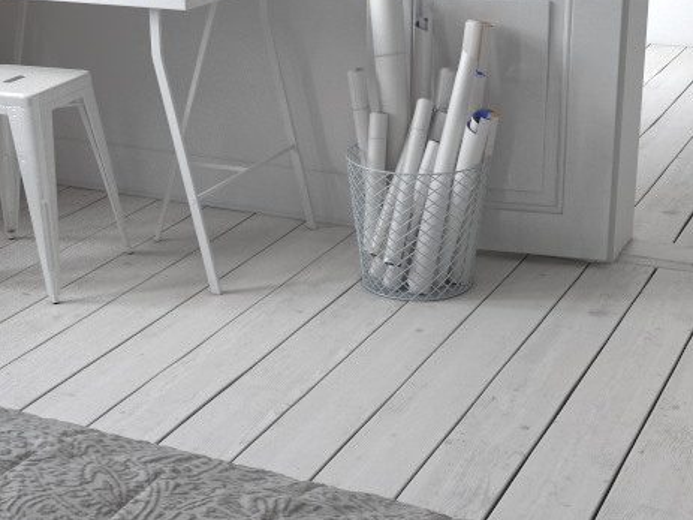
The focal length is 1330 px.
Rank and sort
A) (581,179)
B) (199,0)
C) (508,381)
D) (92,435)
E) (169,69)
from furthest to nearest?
(169,69), (581,179), (199,0), (508,381), (92,435)

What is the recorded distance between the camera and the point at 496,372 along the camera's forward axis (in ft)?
9.82

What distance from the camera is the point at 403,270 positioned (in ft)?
11.2

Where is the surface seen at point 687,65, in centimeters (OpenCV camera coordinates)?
(153, -87, 598)

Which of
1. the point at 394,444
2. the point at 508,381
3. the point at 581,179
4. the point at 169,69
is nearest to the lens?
the point at 394,444

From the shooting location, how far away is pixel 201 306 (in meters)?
3.36

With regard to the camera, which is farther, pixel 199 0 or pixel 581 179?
pixel 581 179

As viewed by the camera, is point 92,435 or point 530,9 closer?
point 92,435

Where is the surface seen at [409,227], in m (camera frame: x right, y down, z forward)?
(0.16, -0.08, 3.38)

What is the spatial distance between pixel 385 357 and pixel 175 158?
3.25 feet

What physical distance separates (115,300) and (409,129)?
88cm

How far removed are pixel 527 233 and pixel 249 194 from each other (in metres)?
0.92

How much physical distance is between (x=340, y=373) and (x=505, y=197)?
34.5 inches

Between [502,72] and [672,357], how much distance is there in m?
0.90

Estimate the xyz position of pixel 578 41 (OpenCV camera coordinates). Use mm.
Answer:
(594, -560, 3405)

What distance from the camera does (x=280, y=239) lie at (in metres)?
3.85

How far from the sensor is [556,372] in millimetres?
2992

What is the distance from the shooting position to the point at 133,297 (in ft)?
11.2

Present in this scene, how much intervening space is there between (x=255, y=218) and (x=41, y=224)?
84 centimetres

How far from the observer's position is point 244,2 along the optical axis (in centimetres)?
386

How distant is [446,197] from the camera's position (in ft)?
10.9

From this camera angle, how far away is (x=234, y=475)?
141 centimetres

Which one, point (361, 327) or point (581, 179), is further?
point (581, 179)
